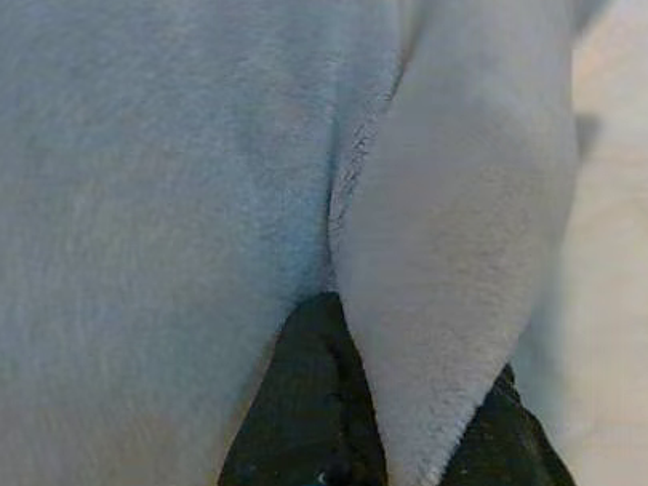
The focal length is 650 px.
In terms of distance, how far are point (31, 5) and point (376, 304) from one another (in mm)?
60

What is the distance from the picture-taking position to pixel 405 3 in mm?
111

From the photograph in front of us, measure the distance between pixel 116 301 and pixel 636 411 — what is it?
204 millimetres

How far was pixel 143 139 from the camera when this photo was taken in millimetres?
90

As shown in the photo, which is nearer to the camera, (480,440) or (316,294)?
(480,440)

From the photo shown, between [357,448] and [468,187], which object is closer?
[357,448]

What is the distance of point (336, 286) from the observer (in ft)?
0.30

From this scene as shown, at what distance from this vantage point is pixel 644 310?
25.4cm

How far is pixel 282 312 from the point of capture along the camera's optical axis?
0.09m

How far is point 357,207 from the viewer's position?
9.2 centimetres

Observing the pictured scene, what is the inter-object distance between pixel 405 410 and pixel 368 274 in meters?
0.02

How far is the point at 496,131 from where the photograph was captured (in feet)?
0.30

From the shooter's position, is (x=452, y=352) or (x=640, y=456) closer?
(x=452, y=352)

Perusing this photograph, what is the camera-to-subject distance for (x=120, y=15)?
9.2 cm

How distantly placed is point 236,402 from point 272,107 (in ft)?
0.15

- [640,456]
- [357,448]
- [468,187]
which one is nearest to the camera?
[357,448]

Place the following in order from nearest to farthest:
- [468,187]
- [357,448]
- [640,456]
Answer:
[357,448], [468,187], [640,456]

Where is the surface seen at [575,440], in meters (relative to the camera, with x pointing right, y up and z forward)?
(0.087, -0.069, 0.222)

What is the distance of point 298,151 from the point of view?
0.324 feet

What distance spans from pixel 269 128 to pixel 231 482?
5.4 cm

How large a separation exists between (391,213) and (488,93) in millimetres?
27

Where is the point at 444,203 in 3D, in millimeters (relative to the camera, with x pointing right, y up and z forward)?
(15, 5, 84)

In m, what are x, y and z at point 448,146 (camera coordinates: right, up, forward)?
(0.017, 0.013, 0.092)
